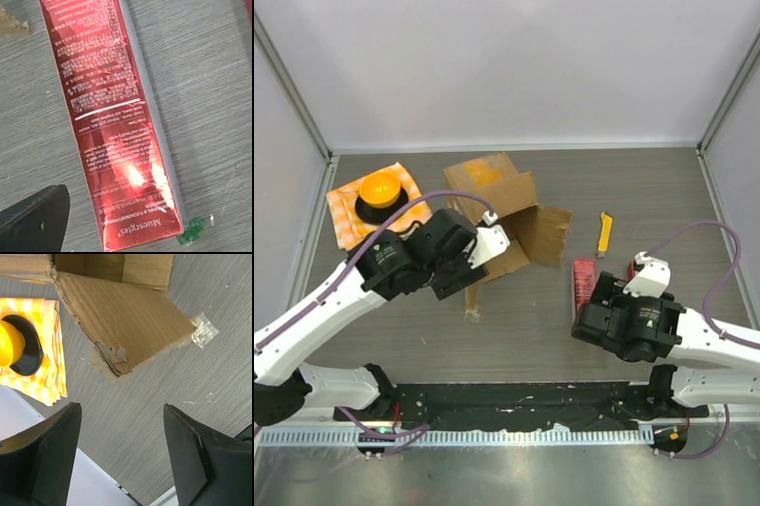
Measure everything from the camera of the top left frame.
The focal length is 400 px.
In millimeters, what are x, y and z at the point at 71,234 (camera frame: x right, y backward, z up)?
(-42, -310, -84)

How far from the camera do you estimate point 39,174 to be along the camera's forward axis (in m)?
0.324

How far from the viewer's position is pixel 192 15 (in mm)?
310

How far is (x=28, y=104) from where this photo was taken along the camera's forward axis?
33.4cm

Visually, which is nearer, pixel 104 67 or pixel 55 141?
pixel 104 67

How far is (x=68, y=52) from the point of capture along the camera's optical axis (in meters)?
0.284

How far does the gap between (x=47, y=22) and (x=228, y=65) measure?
0.133m

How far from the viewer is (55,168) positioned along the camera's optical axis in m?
0.321

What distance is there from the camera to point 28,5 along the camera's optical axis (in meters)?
0.347

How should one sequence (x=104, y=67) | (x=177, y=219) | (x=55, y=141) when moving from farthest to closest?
(x=55, y=141) → (x=104, y=67) → (x=177, y=219)

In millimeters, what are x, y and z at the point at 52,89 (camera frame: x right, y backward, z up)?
(-57, -331, 28)

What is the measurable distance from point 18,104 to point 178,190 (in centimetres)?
15.0

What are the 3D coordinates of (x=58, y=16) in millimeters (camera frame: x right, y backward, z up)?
(-46, -291, 75)

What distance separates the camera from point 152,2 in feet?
1.049

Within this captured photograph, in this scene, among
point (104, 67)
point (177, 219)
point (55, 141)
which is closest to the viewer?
point (177, 219)

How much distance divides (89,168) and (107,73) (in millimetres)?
65

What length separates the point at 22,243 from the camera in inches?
4.52

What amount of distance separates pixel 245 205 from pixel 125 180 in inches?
3.63

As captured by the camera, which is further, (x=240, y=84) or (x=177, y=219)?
(x=240, y=84)

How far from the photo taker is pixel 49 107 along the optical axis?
0.330 metres

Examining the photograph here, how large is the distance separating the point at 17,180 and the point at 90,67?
0.115 metres

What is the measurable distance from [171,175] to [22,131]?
13.4cm
